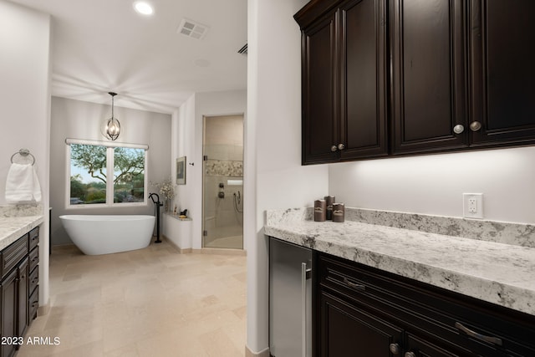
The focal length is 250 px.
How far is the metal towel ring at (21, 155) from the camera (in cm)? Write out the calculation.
Opposite edges: (10, 157), (35, 159)
Real size ~ 23.2 cm
Size in pixels = sqrt((35 - 10)**2 + (159 - 157)**2) = 25 px
Distance = focal length * real size / size in pixels = 250 * 23.2 / 25 = 232.0 cm
